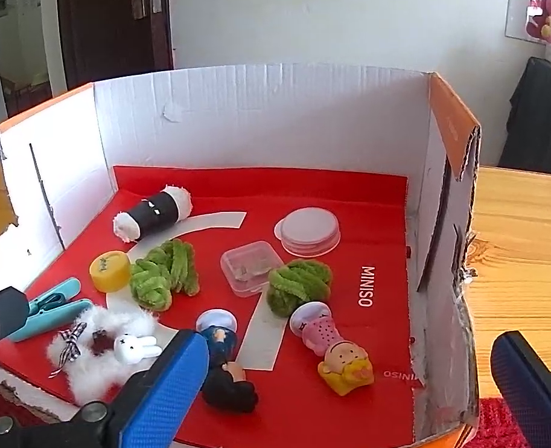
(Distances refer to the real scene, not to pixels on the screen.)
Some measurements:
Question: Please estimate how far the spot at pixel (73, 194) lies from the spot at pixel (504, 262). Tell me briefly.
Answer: Close to 33.6 centimeters.

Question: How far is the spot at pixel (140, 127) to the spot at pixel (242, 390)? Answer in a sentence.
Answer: They're about 23.6 centimeters apart.

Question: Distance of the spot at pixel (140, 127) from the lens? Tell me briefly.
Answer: 29.5 centimeters, roughly.

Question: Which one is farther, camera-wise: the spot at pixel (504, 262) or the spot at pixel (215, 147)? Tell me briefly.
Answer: the spot at pixel (215, 147)

